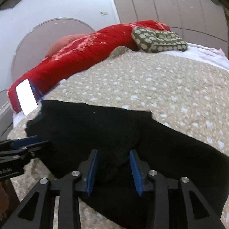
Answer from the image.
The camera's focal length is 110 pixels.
Along the camera's viewing axis, point (41, 101) is 11.0 in out.
Along the camera's viewing axis, the black pants @ (93, 127) is 6.5 in out.
Along the camera's viewing axis, point (112, 207) is 3.4 in out.
Along the camera's viewing axis, point (95, 165) is 3.6 in out.
Along the camera's viewing axis, point (160, 168) is 4.2 in out.
